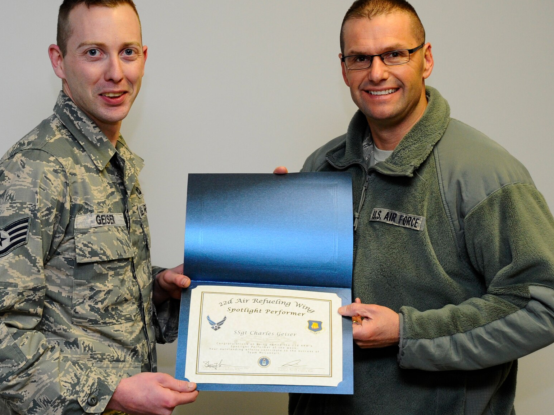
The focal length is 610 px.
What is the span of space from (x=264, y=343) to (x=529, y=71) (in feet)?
5.34

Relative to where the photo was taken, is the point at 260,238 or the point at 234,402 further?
the point at 234,402

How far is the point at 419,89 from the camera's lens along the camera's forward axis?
1.62 meters

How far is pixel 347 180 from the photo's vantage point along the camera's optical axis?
1543mm

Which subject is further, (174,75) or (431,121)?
(174,75)

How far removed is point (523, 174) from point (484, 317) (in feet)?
1.19

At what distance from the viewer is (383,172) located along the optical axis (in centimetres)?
154

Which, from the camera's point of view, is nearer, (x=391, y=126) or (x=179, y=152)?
(x=391, y=126)

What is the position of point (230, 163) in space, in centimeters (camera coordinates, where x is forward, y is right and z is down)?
(233, -18, -17)

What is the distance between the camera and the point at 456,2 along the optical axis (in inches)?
93.0

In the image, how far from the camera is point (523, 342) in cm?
140

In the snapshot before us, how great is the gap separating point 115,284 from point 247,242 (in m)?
0.34

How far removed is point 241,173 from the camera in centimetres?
155

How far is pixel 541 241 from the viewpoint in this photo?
139 centimetres

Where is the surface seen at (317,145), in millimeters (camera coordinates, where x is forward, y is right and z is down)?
(2359, 158, -240)

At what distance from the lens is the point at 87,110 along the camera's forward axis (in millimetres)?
1545

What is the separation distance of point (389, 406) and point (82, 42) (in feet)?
3.90

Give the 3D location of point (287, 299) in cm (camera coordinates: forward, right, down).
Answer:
(148, 2, 22)

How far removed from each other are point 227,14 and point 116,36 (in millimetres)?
850

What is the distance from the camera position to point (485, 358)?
1.41 meters

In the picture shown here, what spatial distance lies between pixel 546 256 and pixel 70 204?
111 centimetres
